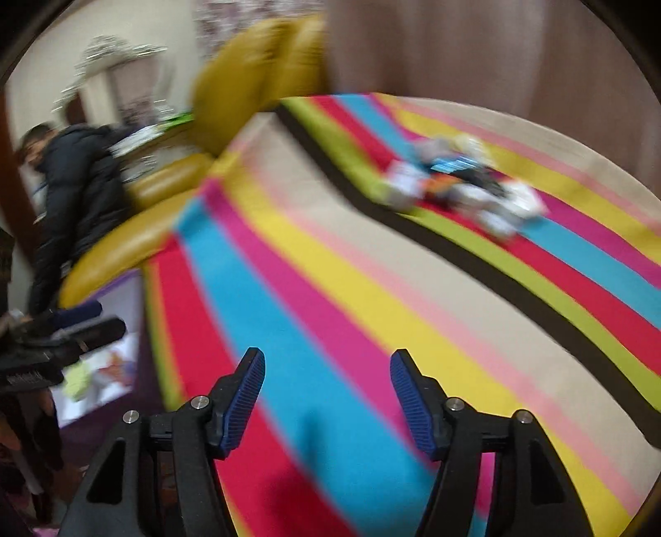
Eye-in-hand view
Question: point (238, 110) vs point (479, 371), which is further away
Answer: Point (238, 110).

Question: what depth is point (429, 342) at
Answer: Approx. 20.2 centimeters.

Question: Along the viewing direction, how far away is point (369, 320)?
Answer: Approx. 22.6 centimeters.

